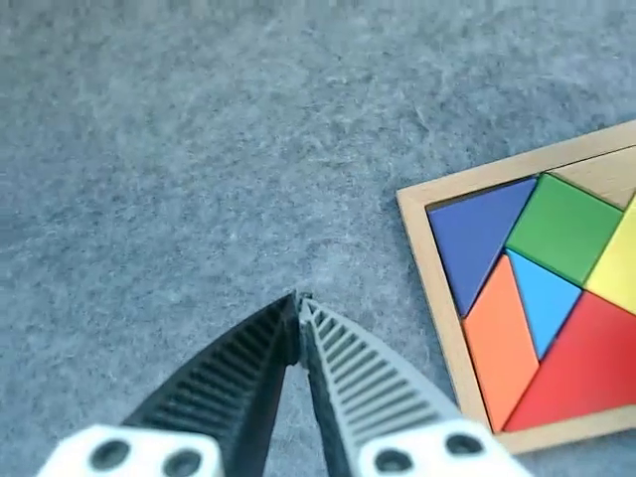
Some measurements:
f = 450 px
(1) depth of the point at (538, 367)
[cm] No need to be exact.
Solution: 19 cm
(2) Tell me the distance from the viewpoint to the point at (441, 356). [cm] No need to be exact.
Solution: 20 cm
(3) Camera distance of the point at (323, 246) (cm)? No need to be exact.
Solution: 21 cm
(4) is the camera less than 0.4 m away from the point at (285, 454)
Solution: yes
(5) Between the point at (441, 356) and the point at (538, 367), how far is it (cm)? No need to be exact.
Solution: 4 cm
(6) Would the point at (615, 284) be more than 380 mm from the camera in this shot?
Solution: no
